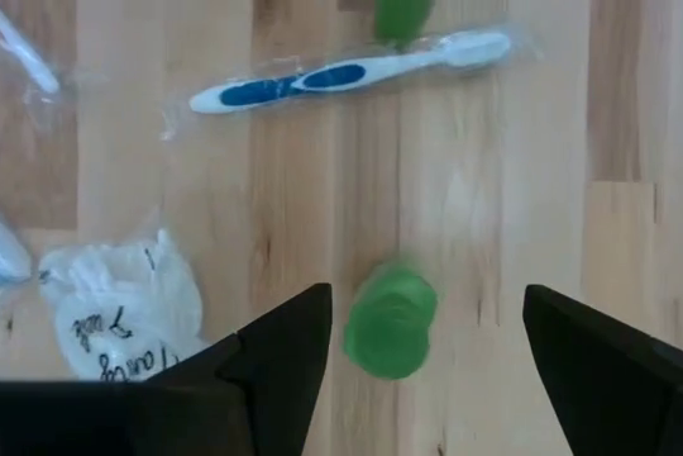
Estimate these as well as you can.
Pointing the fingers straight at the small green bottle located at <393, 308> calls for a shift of 1.0 centimetres left and 1.0 centimetres down.
